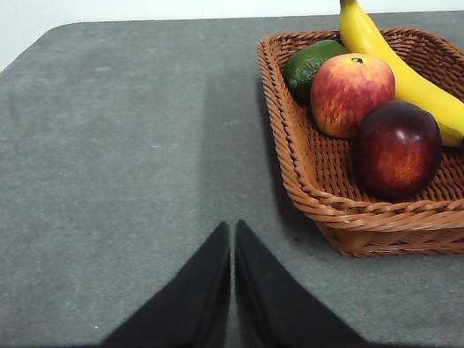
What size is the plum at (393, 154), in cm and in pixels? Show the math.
True span ≈ 6.8 cm
Edges: (373, 194), (419, 108)
Span in the image = √((419 - 373)² + (194 - 108)²) = 98 px
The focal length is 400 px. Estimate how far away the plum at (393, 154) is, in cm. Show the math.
Distance from the camera = focal length · true span / span in the image = 400 · 6.8 / 98 = 27.8 cm
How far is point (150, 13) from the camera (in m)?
0.701
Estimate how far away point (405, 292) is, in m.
0.238
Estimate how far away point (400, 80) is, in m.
0.363
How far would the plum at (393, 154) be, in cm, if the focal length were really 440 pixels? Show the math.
Distance from the camera = focal length · true span / span in the image = 440 · 6.8 / 98 = 30.5 cm
